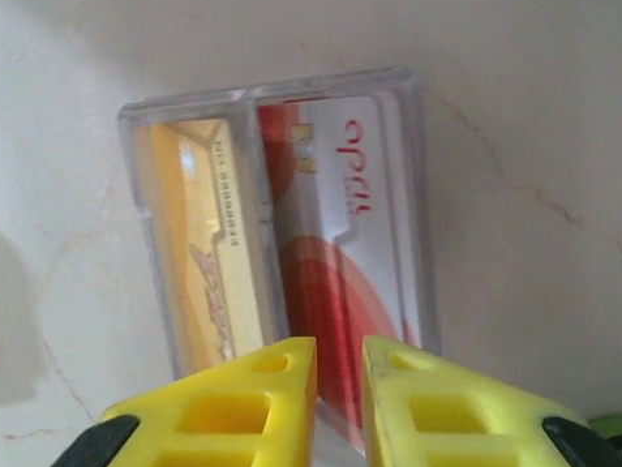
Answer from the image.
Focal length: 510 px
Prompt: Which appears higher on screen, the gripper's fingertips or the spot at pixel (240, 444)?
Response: the gripper's fingertips

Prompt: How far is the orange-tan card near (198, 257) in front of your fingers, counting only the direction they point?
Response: 4.4cm

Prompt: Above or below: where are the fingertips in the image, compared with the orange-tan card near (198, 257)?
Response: below

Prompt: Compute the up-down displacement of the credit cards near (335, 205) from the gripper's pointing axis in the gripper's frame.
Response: 1.6cm up

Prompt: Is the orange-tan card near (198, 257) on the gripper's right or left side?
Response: left

